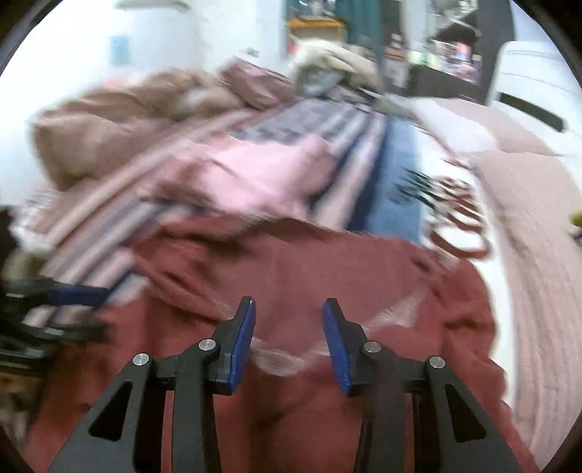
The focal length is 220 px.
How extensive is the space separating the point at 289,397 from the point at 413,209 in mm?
271

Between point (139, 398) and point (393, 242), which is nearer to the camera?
point (139, 398)

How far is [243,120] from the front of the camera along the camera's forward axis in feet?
2.108

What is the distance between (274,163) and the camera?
0.271 m

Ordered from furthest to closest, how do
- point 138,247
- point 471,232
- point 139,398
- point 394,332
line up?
point 471,232 → point 138,247 → point 394,332 → point 139,398

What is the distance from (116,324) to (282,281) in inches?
6.01

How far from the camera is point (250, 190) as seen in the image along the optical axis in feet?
0.794

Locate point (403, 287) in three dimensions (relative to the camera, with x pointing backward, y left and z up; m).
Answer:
(-0.166, -0.098, -0.034)

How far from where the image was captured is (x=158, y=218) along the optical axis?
285 mm

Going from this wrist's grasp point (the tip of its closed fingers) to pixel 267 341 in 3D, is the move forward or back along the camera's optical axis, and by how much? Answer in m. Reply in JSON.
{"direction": "forward", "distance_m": 0.022}

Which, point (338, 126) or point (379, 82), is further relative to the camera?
point (379, 82)

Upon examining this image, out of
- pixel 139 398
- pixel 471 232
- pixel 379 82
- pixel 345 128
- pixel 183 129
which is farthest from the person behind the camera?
pixel 379 82

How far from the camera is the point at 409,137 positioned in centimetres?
50.4

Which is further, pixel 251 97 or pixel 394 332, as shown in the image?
pixel 251 97

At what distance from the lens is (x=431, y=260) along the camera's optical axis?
191mm

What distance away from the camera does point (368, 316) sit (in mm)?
151

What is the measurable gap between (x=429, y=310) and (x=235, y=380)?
0.146m

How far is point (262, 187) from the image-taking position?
248mm

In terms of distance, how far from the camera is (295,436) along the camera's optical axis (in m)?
0.097

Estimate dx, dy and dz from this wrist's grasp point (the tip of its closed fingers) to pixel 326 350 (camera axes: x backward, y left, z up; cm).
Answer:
(-0.6, -2.5, -3.2)

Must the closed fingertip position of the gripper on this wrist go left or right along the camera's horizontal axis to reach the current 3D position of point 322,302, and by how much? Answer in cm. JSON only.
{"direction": "right", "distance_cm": 2.6}

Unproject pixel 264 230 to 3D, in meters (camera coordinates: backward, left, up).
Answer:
(-0.217, 0.021, 0.016)

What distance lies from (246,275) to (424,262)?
16.6cm

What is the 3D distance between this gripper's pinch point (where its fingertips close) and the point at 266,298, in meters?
0.046

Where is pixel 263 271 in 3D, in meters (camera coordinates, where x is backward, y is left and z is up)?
(-0.187, 0.020, -0.021)

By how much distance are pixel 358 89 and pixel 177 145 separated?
1.403 meters

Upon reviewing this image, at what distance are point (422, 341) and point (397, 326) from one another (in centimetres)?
2.2
